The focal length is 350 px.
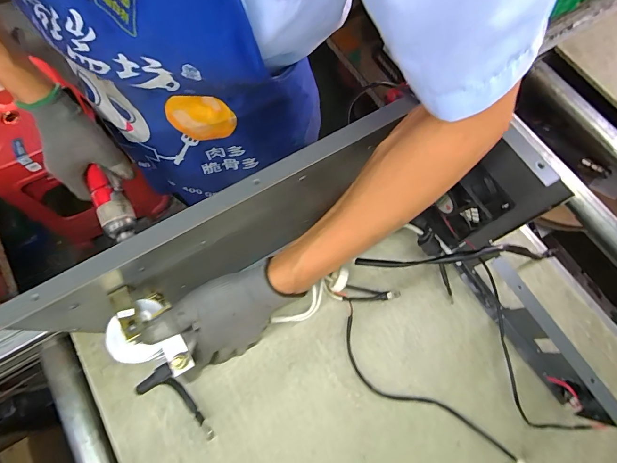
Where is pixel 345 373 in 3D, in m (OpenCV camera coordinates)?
(0.056, 0.211, 0.525)

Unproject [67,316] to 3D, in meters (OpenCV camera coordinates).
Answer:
(-0.237, 0.083, 0.354)

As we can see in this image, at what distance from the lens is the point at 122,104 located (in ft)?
1.375

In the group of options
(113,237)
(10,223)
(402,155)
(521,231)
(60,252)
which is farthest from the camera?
(60,252)

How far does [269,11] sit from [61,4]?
18.5cm

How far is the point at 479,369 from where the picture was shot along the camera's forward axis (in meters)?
0.523

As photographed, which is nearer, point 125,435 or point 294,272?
point 294,272

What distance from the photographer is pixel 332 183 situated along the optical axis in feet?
1.673

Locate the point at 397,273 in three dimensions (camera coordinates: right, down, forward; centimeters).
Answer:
(14.8, 6.8, 57.2)

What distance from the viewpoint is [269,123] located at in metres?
0.459

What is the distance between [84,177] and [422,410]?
571mm

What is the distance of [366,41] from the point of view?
116.1 cm

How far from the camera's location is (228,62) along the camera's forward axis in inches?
10.19

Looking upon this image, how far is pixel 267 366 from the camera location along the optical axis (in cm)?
53.2

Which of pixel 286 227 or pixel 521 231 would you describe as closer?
pixel 286 227

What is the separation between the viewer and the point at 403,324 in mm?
542

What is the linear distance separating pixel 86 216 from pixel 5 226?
28.0 centimetres

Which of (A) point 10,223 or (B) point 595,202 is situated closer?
(B) point 595,202

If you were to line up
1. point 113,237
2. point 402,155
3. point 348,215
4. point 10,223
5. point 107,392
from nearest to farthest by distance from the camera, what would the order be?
point 402,155 < point 348,215 < point 113,237 < point 107,392 < point 10,223

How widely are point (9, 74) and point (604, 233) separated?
3.067ft

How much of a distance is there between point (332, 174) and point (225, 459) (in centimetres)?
42.0

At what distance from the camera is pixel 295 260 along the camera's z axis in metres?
0.329

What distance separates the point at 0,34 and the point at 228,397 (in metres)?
0.521
